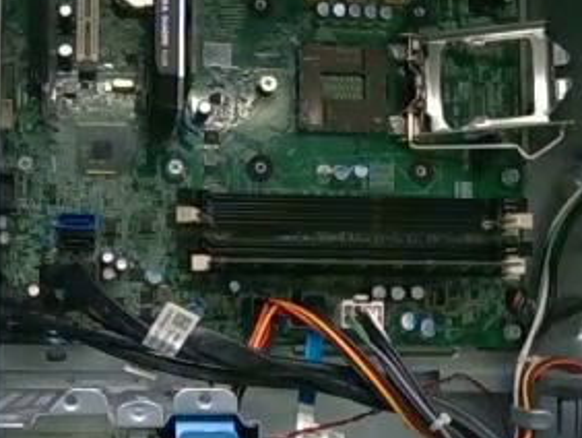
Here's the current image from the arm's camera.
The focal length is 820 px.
Ranking point (281,401) and point (364,34) by depth, the farther comes out as point (364,34).
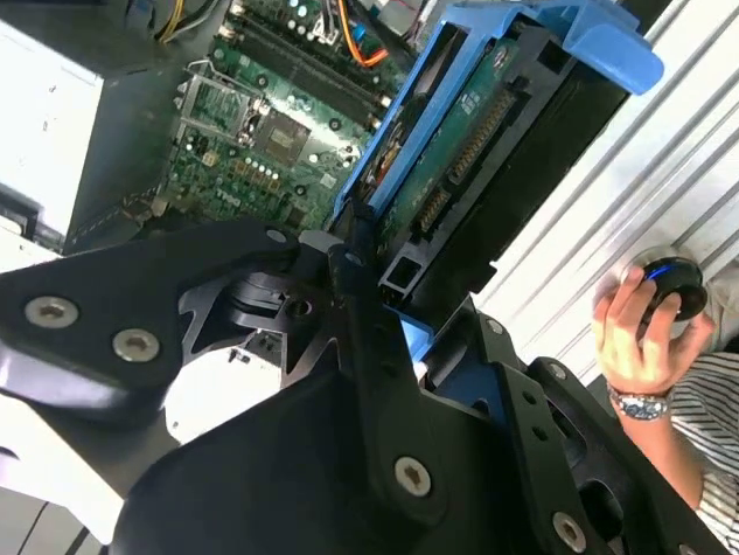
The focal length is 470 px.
Ranking point (543,366) and point (79,50) by depth, the farther comes out as point (79,50).
